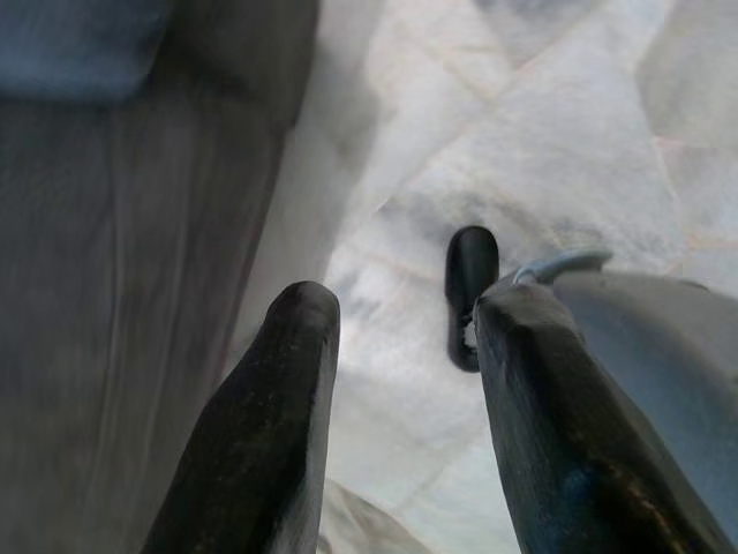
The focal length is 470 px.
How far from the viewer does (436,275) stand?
2.163ft

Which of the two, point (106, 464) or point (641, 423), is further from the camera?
point (106, 464)

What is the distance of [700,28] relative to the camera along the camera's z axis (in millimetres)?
578

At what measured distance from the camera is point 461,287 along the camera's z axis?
0.61 m

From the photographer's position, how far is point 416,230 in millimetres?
652

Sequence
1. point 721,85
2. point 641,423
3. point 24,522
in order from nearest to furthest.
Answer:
point 641,423
point 24,522
point 721,85

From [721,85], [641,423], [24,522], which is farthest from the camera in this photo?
[721,85]

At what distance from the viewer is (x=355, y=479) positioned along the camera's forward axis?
712 millimetres

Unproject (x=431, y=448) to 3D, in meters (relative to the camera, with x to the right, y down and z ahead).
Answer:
(0.086, 0.256, 0.693)

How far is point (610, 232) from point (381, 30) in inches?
15.96

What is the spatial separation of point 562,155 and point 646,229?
0.15 m

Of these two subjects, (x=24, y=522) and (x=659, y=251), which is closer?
(x=24, y=522)

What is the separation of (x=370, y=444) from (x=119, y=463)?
42.0 centimetres

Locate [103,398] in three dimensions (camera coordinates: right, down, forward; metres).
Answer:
(-0.182, 0.082, 0.311)

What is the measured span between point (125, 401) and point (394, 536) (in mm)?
544

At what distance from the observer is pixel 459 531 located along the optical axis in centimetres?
71.0

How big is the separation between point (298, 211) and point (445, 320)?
0.26 metres

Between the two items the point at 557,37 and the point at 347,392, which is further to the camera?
the point at 347,392

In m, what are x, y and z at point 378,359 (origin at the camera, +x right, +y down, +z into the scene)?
(0.007, 0.122, 0.683)

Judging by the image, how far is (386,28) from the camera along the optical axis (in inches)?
24.13

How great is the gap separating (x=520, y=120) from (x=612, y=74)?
4.98 inches

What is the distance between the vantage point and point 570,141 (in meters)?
0.61

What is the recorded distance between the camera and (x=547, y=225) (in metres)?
0.63
